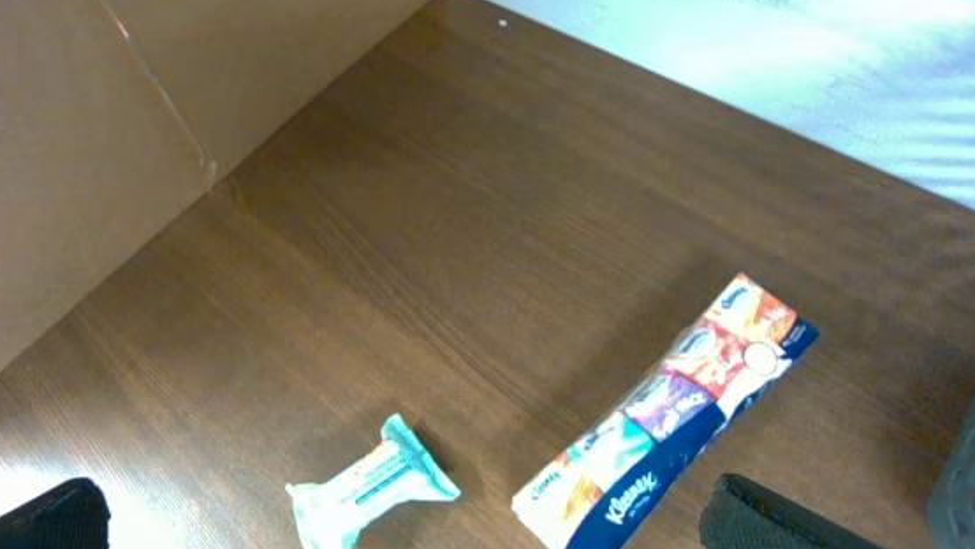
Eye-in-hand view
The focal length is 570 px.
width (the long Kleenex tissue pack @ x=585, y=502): 0.062 metres.
